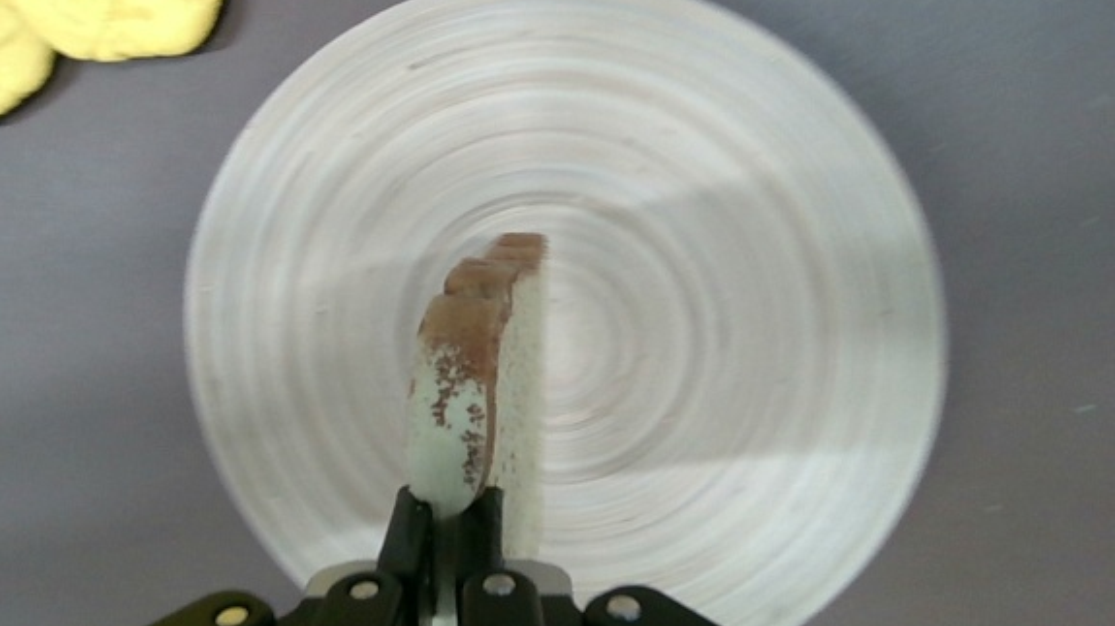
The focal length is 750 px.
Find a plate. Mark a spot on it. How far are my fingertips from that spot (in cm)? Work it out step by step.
Where the fingertips would meet: at (449, 528), depth ≈ 16.4 cm
Plate: at (747, 328), depth ≈ 30.8 cm
Forward = object depth - fingertip depth = 30.8 - 16.4 = 14.4 cm
Right of the fingertips ≈ 11.3 cm
Down from the fingertips ≈ -3.0 cm
Total distance = √(forward² + right² + down²) = √(14.4² + 11.3² + (-3.0)²) = 18.5 cm
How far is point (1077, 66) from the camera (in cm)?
28.8
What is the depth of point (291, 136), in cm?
29.9
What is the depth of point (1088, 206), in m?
0.30
